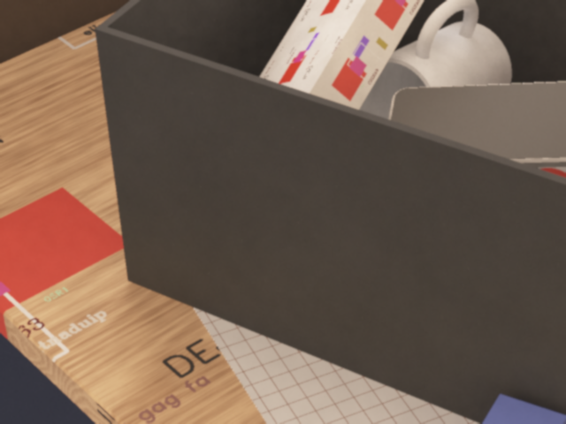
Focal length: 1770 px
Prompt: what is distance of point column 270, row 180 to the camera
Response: 1147 mm

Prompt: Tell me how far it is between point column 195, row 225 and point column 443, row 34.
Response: 220 mm

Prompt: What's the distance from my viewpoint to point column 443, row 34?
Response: 1240 mm

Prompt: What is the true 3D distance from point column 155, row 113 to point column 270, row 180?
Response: 92 mm

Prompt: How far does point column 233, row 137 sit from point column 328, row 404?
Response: 194 mm

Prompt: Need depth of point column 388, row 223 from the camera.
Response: 1108 mm

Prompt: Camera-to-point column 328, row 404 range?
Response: 1189 mm

